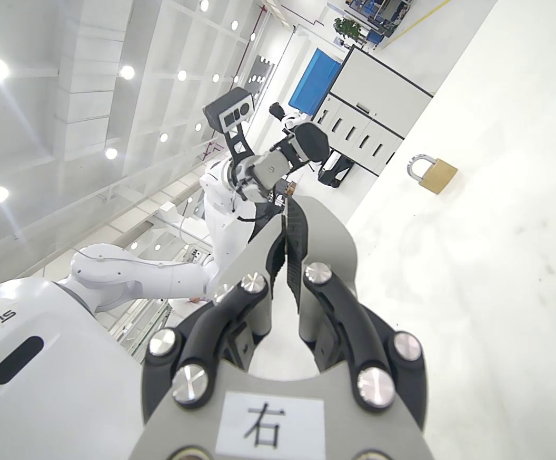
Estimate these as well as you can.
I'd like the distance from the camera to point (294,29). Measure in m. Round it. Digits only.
5.7

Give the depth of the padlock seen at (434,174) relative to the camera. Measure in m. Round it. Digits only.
0.4

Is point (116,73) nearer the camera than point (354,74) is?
no

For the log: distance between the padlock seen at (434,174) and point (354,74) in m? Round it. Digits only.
1.6

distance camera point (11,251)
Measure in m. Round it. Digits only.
3.8

